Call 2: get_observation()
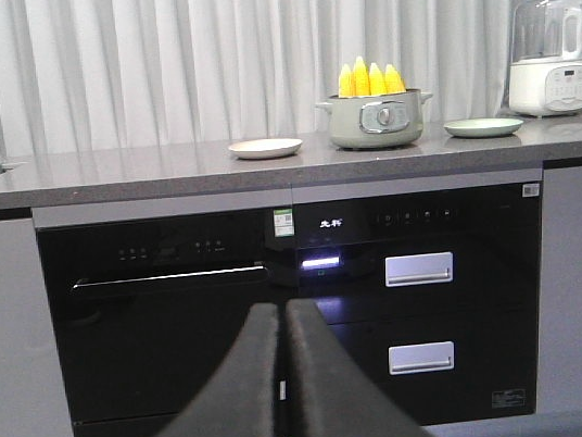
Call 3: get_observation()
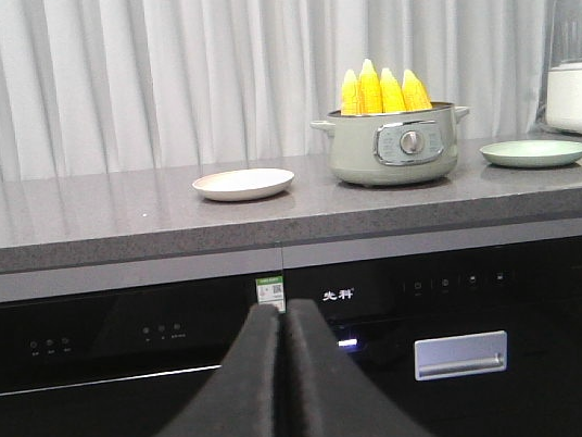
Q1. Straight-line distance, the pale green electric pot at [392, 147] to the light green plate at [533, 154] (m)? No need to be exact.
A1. 0.4

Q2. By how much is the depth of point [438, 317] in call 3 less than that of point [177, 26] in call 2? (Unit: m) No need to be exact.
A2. 0.8

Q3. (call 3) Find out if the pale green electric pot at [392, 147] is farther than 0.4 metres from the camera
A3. yes

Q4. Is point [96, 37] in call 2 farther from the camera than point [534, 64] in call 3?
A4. yes

